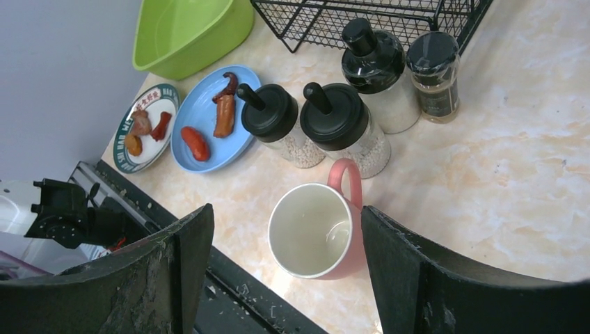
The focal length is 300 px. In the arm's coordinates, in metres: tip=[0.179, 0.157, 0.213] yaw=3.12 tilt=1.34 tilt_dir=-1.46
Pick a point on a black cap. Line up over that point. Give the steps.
Black cap: at (335, 111)
Spot straight below the gripper: (387, 262)
Error right in the picture ≈ -0.006 m
Error up in the picture ≈ 0.119 m
Picture right, in the arm's axes = (cos(yaw), sin(yaw)) = (cos(3.12), sin(3.12)) = (-1.000, 0.022)
Picture up, in the arm's axes = (-sin(yaw), cos(yaw)) = (-0.022, -1.000)
Move = error right × picture right + error up × picture up = -0.006 × (-1.000, 0.022) + 0.119 × (-0.022, -1.000) = (0.003, -0.119) m
New position = tip + move = (0.179, 0.157) + (0.003, -0.119) = (0.182, 0.038) m
Distance to move = √(0.003² + (-0.119)²) = 0.119 m
Lined up already (within 0.02 m)? 0.119 ≥ 0.02, so no
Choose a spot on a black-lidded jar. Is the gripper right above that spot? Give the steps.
Black-lidded jar: at (433, 51)
Spot straight below the gripper: (387, 262)
Error right in the picture ≈ 0.084 m
Error up in the picture ≈ 0.153 m
Picture right, in the arm's axes = (cos(yaw), sin(yaw)) = (cos(3.12), sin(3.12)) = (-1.000, 0.022)
Picture up, in the arm's axes = (-sin(yaw), cos(yaw)) = (-0.022, -1.000)
Move = error right × picture right + error up × picture up = 0.084 × (-1.000, 0.022) + 0.153 × (-0.022, -1.000) = (-0.087, -0.151) m
New position = tip + move = (0.179, 0.157) + (-0.087, -0.151) = (0.092, 0.006) m
Distance to move = √((-0.087)² + (-0.151)²) = 0.174 m
Lined up (within 0.02 m)? 0.174 ≥ 0.02, so no
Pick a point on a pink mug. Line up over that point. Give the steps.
Pink mug: at (314, 226)
Spot straight below the gripper: (387, 262)
Error right in the picture ≈ -0.063 m
Error up in the picture ≈ 0.036 m
Picture right, in the arm's axes = (cos(yaw), sin(yaw)) = (cos(3.12), sin(3.12)) = (-1.000, 0.022)
Picture up, in the arm's axes = (-sin(yaw), cos(yaw)) = (-0.022, -1.000)
Move = error right × picture right + error up × picture up = -0.063 × (-1.000, 0.022) + 0.036 × (-0.022, -1.000) = (0.062, -0.037) m
New position = tip + move = (0.179, 0.157) + (0.062, -0.037) = (0.241, 0.120) m
Distance to move = √(0.062² + (-0.037)²) = 0.072 m
Lined up already (within 0.02 m)? 0.072 ≥ 0.02, so no
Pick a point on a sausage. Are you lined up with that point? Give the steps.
Sausage: at (193, 138)
Spot straight below the gripper: (387, 262)
Error right in the picture ≈ -0.286 m
Error up in the picture ≈ 0.213 m
Picture right, in the arm's axes = (cos(yaw), sin(yaw)) = (cos(3.12), sin(3.12)) = (-1.000, 0.022)
Picture up, in the arm's axes = (-sin(yaw), cos(yaw)) = (-0.022, -1.000)
Move = error right × picture right + error up × picture up = -0.286 × (-1.000, 0.022) + 0.213 × (-0.022, -1.000) = (0.281, -0.219) m
New position = tip + move = (0.179, 0.157) + (0.281, -0.219) = (0.460, -0.062) m
Distance to move = √(0.281² + (-0.219)²) = 0.356 m
Lined up (within 0.02 m)? 0.356 ≥ 0.02, so no
